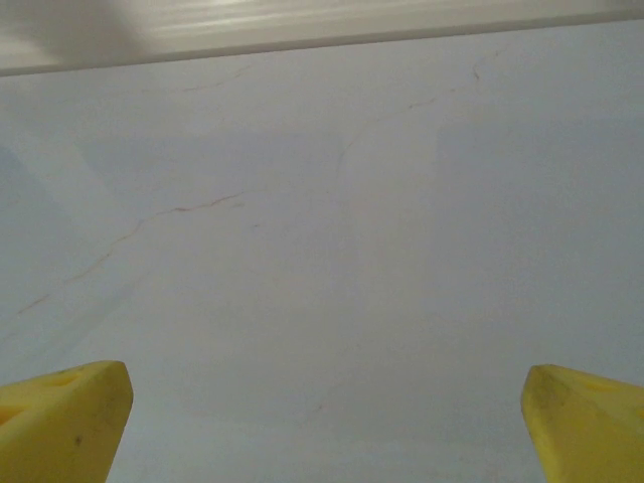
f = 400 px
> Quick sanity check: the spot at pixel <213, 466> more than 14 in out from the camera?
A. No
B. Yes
A. No
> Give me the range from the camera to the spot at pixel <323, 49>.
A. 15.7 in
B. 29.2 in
A. 15.7 in
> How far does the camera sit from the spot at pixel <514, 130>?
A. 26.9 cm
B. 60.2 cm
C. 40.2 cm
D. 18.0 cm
A. 26.9 cm
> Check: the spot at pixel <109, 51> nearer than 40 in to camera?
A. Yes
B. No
A. Yes
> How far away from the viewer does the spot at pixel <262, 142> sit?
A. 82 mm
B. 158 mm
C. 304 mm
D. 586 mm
C. 304 mm
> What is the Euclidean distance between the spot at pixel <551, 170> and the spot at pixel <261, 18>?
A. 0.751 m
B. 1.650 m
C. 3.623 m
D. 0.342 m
D. 0.342 m
